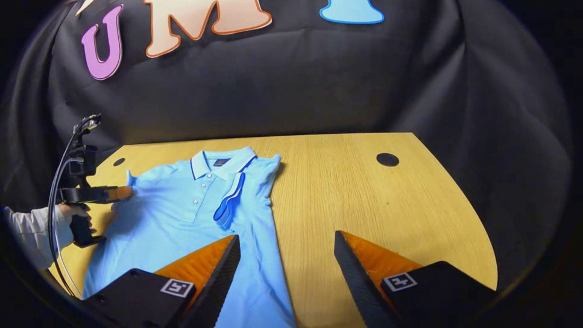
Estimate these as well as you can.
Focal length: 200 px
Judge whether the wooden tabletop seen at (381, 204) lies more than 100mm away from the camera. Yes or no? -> Yes.
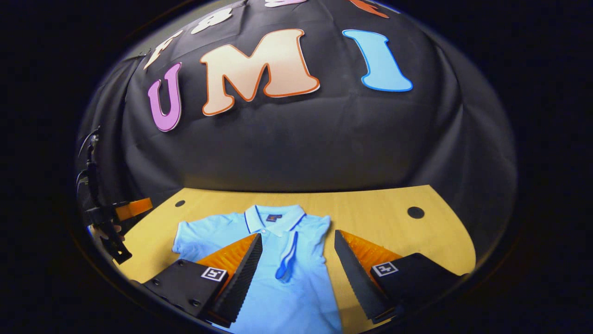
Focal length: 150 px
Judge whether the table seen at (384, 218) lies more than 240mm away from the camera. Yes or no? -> Yes.
